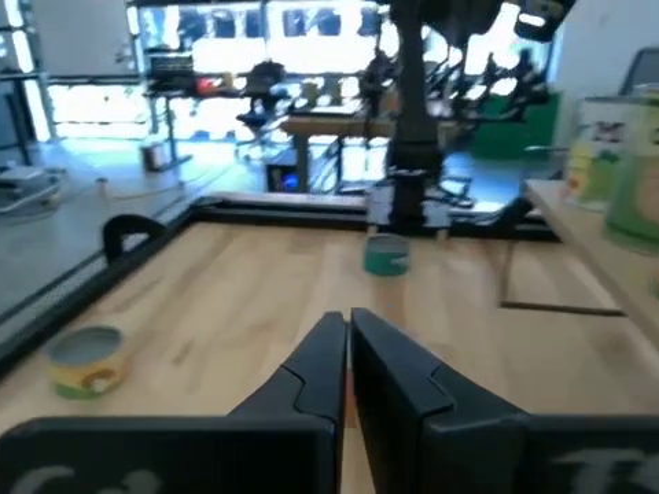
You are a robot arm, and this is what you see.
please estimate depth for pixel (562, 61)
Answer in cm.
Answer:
410 cm
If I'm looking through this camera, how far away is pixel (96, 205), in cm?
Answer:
344 cm
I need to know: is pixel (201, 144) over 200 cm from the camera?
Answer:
Yes
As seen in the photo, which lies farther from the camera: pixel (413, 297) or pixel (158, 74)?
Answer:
Pixel (158, 74)
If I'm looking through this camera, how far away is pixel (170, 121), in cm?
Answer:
441 cm
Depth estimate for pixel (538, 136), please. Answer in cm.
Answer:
414 cm
